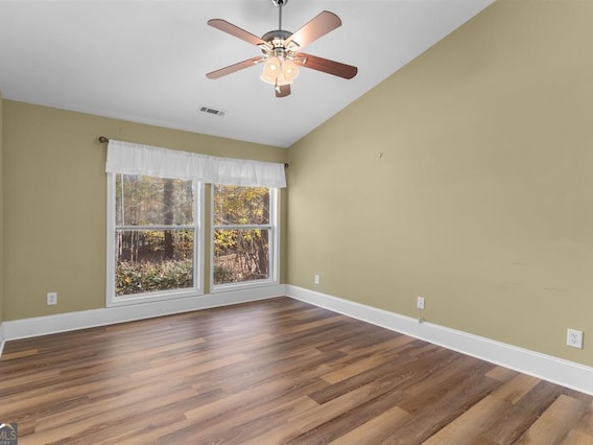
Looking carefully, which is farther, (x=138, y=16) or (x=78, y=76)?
(x=78, y=76)

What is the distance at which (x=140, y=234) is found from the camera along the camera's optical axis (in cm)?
401

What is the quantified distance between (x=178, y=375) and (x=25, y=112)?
3.04 m

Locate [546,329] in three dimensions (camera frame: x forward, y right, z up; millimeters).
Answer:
(2651, 1963, -843)

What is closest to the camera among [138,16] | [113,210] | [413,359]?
[138,16]

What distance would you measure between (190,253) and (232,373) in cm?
221

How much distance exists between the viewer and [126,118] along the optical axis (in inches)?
150

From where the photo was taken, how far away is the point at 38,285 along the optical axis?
3.31 meters

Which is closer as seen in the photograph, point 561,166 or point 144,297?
point 561,166

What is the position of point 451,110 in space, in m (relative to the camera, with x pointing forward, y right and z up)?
(3.25, 1.51, 1.09)

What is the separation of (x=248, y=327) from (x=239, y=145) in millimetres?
2582

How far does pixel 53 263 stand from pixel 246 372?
8.03 ft

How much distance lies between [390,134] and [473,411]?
9.05 feet

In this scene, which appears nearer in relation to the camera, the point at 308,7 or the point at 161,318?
the point at 308,7

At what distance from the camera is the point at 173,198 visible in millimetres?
4268

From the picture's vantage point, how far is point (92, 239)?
11.9 ft

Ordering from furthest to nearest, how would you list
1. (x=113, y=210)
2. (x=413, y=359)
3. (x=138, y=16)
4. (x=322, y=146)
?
(x=322, y=146) → (x=113, y=210) → (x=413, y=359) → (x=138, y=16)

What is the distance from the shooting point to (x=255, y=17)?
2636mm

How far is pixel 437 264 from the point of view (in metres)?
3.36

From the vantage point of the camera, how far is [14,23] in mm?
2336

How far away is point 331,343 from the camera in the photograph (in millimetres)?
3298

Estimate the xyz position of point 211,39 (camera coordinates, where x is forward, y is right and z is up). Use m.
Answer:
(2.78, -0.73, 1.57)

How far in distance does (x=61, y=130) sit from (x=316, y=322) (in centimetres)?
357
